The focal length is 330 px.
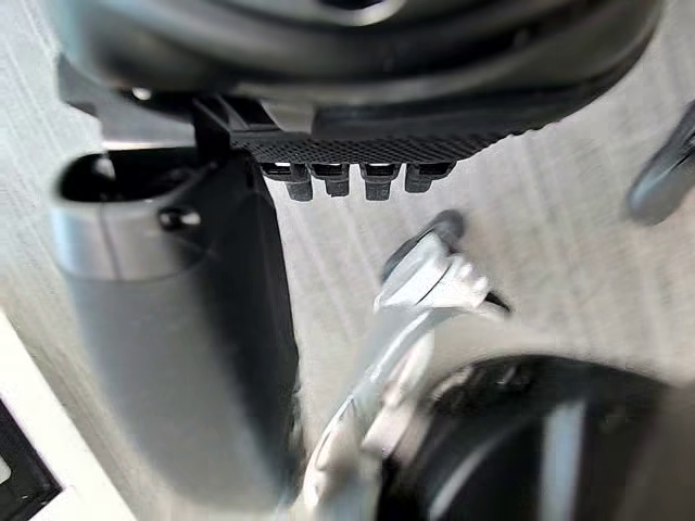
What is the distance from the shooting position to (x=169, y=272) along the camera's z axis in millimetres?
46

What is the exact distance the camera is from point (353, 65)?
1.61 inches

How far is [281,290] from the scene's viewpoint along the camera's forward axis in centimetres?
7.1

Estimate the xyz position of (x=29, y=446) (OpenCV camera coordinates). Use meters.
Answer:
(-0.952, 0.537, 0.937)

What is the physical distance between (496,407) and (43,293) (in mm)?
1181

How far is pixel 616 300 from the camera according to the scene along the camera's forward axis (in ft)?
1.80

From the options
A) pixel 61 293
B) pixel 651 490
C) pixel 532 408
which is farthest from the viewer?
pixel 61 293

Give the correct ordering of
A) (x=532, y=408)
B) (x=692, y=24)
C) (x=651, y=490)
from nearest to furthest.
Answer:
(x=651, y=490), (x=532, y=408), (x=692, y=24)

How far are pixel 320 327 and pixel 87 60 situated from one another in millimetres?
676

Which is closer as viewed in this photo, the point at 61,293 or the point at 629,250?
the point at 629,250

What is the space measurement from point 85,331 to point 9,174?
1.15 metres

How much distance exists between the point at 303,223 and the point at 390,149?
583 millimetres

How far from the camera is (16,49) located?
0.70 metres

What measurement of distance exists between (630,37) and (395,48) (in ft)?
0.10

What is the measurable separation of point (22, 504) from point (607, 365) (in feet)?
4.66

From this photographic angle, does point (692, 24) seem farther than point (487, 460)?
Yes

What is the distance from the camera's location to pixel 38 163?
2.530 feet

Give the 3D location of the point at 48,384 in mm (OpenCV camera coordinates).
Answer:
(-947, 374, 1004)

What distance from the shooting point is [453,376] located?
0.16 meters

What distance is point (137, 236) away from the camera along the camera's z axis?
4.4cm

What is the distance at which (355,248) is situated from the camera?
0.63 m

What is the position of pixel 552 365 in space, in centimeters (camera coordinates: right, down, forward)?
(7.3, 3.7, 12.0)
